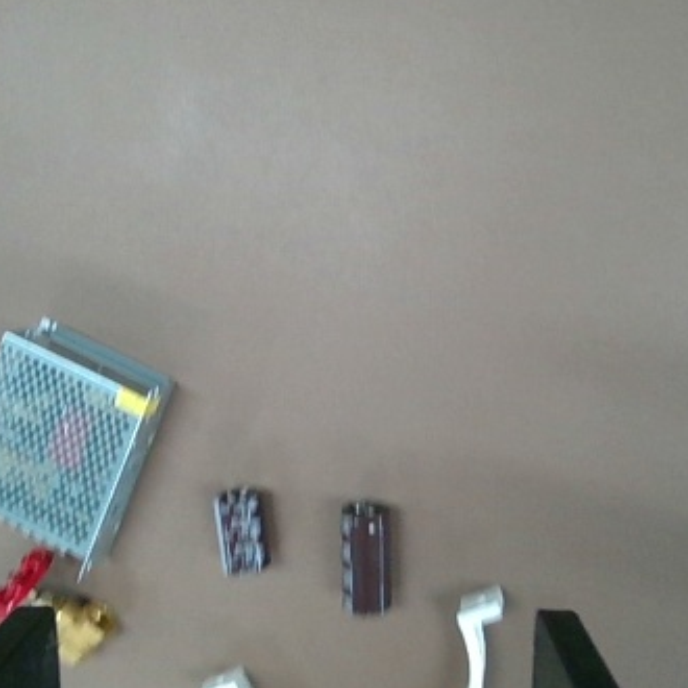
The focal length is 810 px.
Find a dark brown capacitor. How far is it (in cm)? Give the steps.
Position in the image: (365, 522)
Endpoints: (366, 501), (366, 613)
Apparent size = 613 - 501 = 112 px
Actual size ≈ 6.6 cm
Depth = focal length · actual size / apparent size = 810 · 6.6 / 112 = 47.7 cm
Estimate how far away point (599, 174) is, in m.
0.446
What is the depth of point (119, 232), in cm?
50.0
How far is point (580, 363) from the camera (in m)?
0.460
